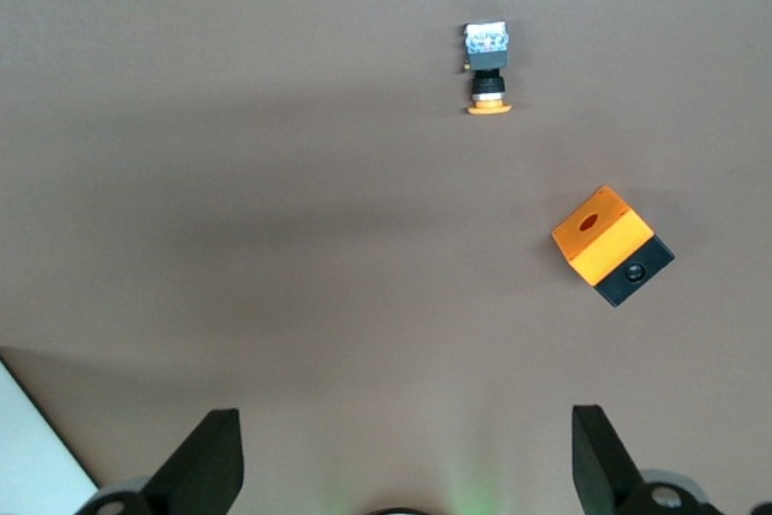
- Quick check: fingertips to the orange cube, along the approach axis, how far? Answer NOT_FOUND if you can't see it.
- About 31.9 centimeters, forward only.
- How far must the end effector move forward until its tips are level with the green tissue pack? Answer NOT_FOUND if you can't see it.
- NOT_FOUND
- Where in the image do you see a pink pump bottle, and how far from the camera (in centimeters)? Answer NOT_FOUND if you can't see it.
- NOT_FOUND
